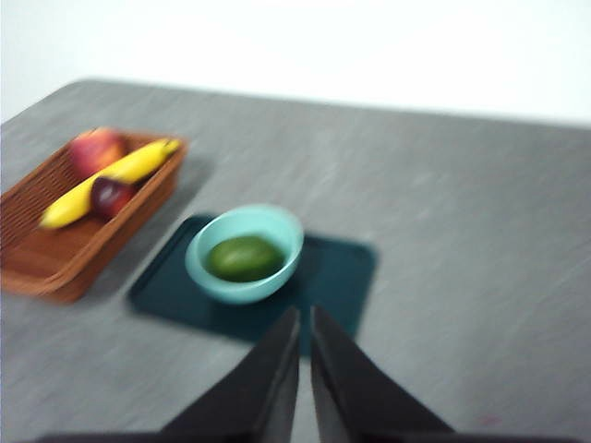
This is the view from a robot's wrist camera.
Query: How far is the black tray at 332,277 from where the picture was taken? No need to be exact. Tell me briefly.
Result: Roughly 19in from the viewpoint.
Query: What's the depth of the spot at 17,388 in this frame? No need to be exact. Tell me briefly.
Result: 16in or so.
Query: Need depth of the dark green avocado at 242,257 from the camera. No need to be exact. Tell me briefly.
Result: Depth: 18in.
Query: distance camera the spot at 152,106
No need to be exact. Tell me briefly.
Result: I'd say 33in.
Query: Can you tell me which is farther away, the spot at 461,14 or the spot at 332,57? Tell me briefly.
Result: That's the spot at 332,57.
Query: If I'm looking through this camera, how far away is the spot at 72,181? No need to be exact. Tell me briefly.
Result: I'd estimate 25in.
